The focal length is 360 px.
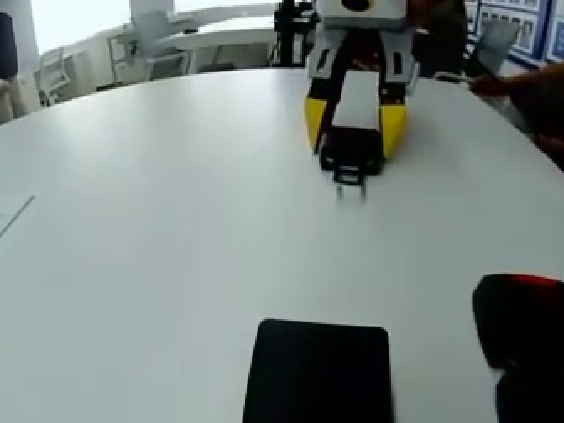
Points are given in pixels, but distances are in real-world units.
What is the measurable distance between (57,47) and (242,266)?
4.911 m

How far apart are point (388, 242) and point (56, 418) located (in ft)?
0.680

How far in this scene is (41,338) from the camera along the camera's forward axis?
0.158 metres

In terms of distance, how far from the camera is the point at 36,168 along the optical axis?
35.9 cm

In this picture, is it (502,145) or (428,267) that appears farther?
(502,145)

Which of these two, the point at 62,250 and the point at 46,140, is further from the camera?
the point at 46,140

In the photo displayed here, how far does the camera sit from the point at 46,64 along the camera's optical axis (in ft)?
10.588

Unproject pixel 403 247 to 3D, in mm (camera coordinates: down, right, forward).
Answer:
(20, 73, 206)

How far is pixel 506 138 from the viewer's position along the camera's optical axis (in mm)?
375

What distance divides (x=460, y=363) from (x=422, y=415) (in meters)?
0.035

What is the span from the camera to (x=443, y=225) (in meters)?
0.224

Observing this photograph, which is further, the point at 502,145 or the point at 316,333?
the point at 502,145

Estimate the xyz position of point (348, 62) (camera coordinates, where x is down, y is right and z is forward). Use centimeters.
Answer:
(-14.6, 6.0, 32.0)

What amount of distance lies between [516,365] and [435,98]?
0.470 metres

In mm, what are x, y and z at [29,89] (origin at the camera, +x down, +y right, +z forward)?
(-1334, -2421, 2695)

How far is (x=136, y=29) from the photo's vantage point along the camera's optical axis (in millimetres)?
1902

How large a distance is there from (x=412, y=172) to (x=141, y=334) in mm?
238

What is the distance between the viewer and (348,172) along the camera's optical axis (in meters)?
0.274

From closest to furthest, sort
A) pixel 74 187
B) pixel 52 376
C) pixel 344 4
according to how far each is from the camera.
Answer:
pixel 52 376, pixel 344 4, pixel 74 187

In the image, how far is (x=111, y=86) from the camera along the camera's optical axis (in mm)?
3914

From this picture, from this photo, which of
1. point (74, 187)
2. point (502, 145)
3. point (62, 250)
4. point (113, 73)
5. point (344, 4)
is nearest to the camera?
point (62, 250)

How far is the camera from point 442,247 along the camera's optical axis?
20.5cm

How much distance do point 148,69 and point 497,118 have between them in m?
2.072
